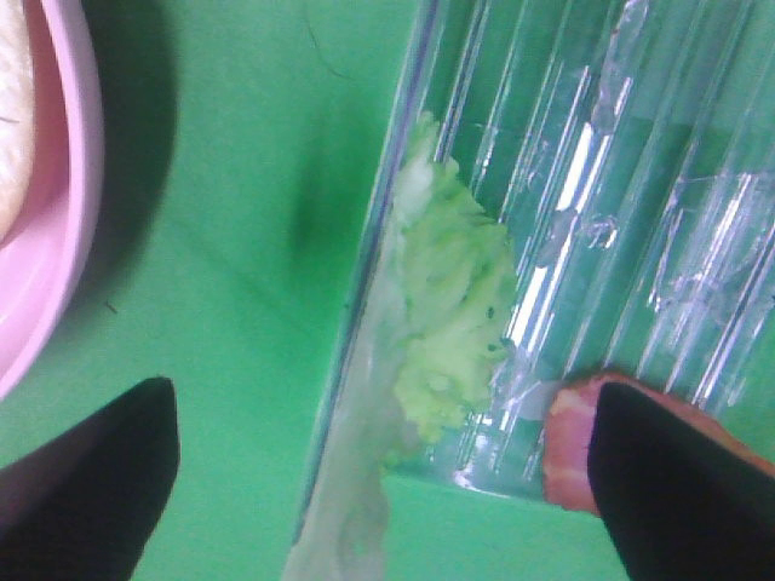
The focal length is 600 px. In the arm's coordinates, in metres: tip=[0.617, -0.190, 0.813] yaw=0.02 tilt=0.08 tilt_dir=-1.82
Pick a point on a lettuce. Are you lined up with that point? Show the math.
Lettuce: at (448, 315)
Where the gripper would land: (388, 277)
Error right in the picture ~ 0.018 m
Error up in the picture ~ -0.005 m
Picture right, in the arm's axes = (cos(yaw), sin(yaw)) = (cos(0.02), sin(0.02)) = (1.000, 0.020)
Picture up, in the arm's axes = (-sin(yaw), cos(yaw)) = (-0.020, 1.000)
Move = error right * picture right + error up * picture up = 0.018 * (1.000, 0.020) + (-0.005) * (-0.020, 1.000) = (0.018, -0.005) m
Target = tip + move = (0.617, -0.190) + (0.018, -0.005) = (0.635, -0.195) m
Length of the move = sqrt(0.018**2 + (-0.005)**2) = 0.019 m
Lined up (within 0.02 m)? 0.019 < 0.02, so yes
